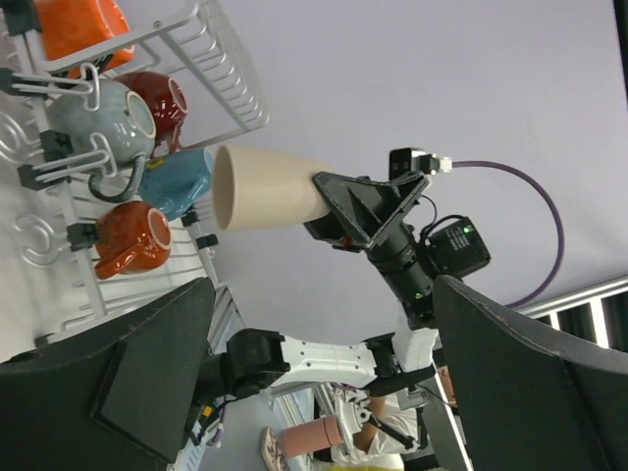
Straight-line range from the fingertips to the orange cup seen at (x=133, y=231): 32.8 centimeters.
